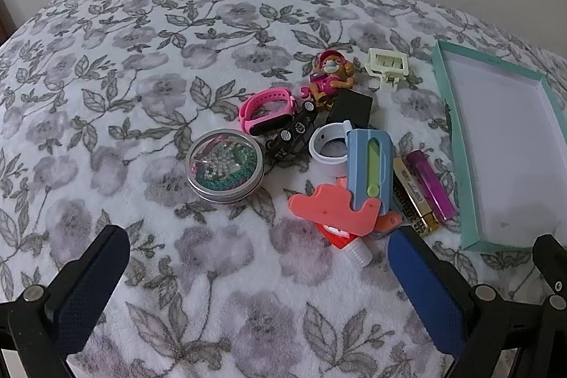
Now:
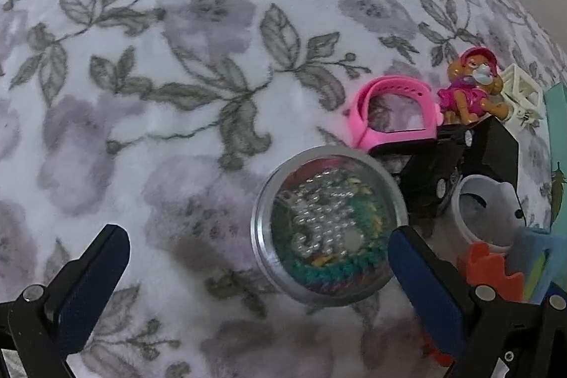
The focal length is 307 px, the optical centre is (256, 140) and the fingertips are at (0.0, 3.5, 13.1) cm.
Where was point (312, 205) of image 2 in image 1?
[212, 158]
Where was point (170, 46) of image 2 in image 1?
[146, 112]
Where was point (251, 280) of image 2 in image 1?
[197, 205]
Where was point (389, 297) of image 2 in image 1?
[282, 206]
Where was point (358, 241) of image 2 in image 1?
[236, 167]
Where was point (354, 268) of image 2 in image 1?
[234, 178]
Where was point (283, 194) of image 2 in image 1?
[199, 157]
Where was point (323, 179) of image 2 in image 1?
[218, 146]
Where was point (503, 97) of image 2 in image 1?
[370, 74]
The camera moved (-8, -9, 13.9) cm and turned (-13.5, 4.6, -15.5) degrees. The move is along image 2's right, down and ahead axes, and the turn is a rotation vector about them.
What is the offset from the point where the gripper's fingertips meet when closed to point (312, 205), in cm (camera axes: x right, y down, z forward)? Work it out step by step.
Match in image 1: (212, 158)
Lens distortion: small
Without the rotation = (212, 158) rotated by (13.5, -4.6, 15.5) degrees = (192, 69)
Shift in y = 69 − 205 = -136 px
Pixels from centre = 69 − 140 = -71 px
Depth = (focal length × move down − pixels from centre × move ahead) ÷ shift = (307 × (-9) − (-71) × 13.9) ÷ (-136) = (-2763 − (-986.9)) ÷ (-136) = -1776.1 ÷ (-136) = 13.1 cm
Right of the camera ≈ 2.4 cm
Down from the camera ≈ 2.9 cm
Offset = (right, down, depth) − fingertips = (2.4, 2.9, 13.1) − (0.0, 3.5, 13.1) = (2.4, -0.6, 0.0) cm
Between the fingers? maybe
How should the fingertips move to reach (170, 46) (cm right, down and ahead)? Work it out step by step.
Match in image 1: (146, 112)
Lens distortion: small
Without the rotation = (146, 112) rotated by (13.5, -4.6, 15.5) degrees = (132, -1)
Shift in y = -1 − 46 = -47 px
Pixels from centre = -1 − 140 = -141 px
Depth = (focal length × move down − pixels from centre × move ahead) ÷ shift = (307 × (-9) − (-141) × 13.9) ÷ (-47) = (-2763 − (-1959.9)) ÷ (-47) = -803.1 ÷ (-47) = 17.1 cm
Right of the camera ≈ -5.1 cm
Down from the camera ≈ -5.6 cm
Offset = (right, down, depth) − fingertips = (-5.1, -5.6, 17.1) − (0.0, 3.5, 13.1) = (-5.1, -9.1, 4.0) cm
Between the fingers? no
